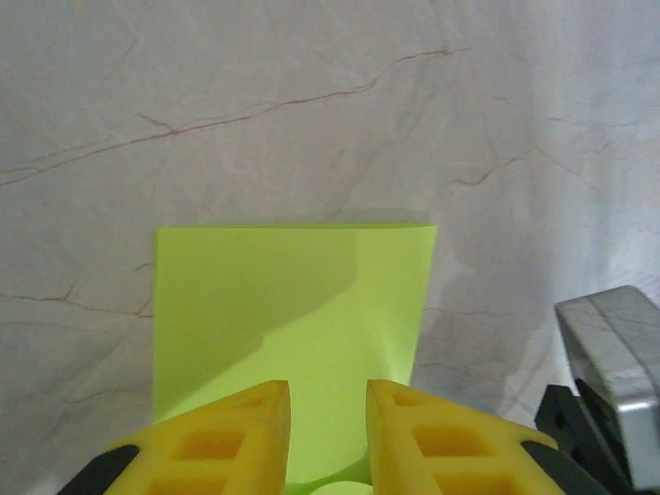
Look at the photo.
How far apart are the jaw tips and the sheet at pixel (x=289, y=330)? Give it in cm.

Around 2.7cm, I'd say.

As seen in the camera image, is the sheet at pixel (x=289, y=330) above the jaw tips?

Yes.

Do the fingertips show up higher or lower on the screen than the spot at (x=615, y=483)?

In the photo, the fingertips appear higher than the spot at (x=615, y=483).

